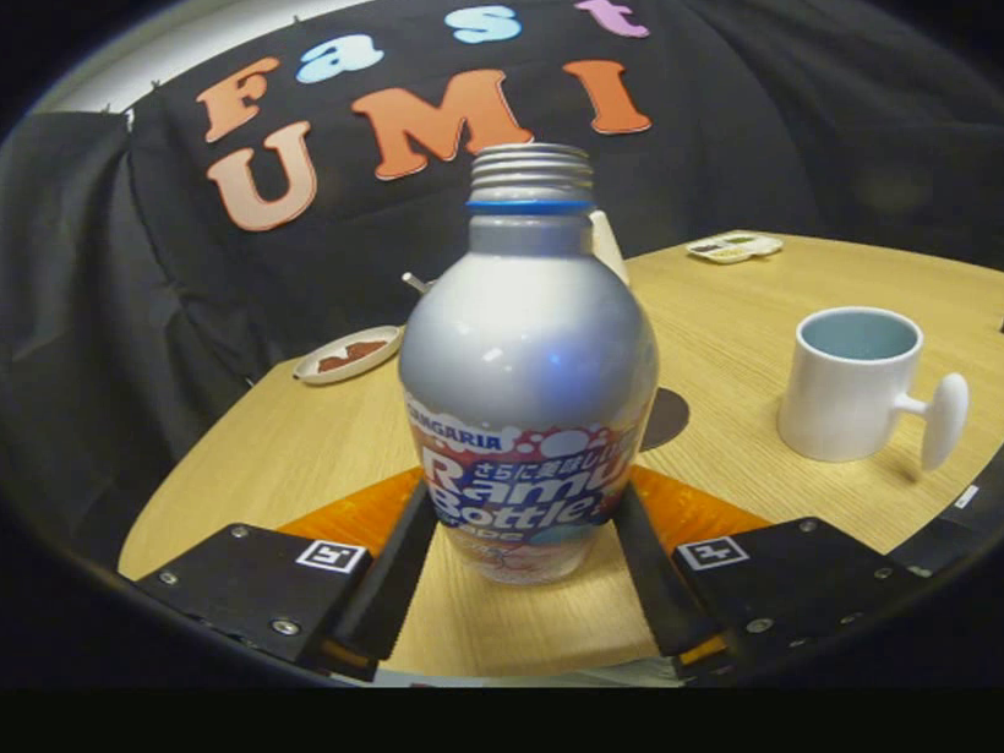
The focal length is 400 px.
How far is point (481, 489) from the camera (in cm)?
9.5
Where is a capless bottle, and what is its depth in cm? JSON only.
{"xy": [525, 386], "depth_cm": 8.1}
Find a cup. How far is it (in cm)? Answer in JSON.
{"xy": [851, 381], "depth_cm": 12.6}
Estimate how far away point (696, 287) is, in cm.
41.6
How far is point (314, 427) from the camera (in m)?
0.387
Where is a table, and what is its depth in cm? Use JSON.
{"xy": [758, 300], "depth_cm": 33.8}
